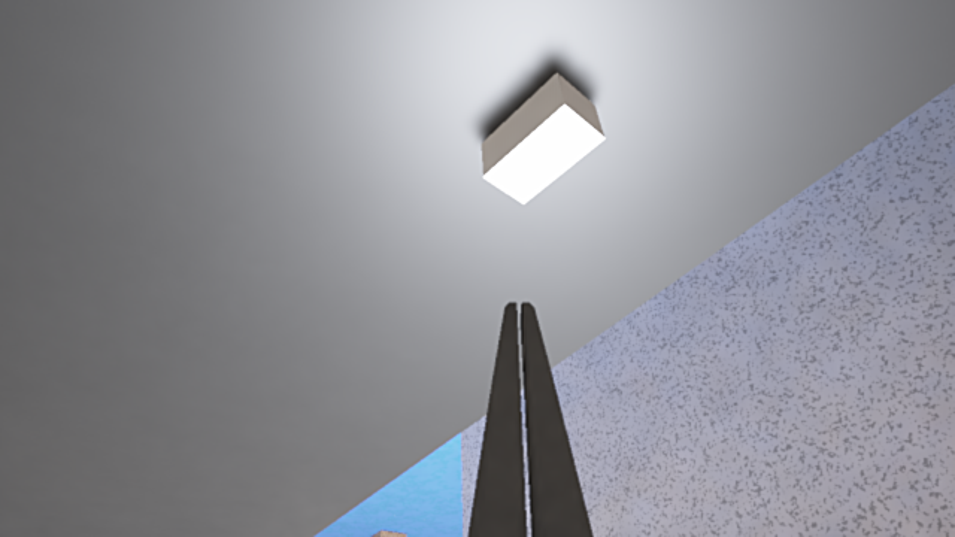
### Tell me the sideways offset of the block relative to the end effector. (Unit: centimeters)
right: 1.2 cm

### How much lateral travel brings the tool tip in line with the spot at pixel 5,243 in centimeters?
left: 21.7 cm

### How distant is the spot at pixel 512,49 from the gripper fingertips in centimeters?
10.2 cm

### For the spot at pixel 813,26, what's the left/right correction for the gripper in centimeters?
right: 10.0 cm

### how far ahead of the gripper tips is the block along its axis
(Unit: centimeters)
8.3 cm

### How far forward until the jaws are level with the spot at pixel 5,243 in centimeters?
9.2 cm

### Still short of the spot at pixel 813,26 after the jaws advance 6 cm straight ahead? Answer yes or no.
yes

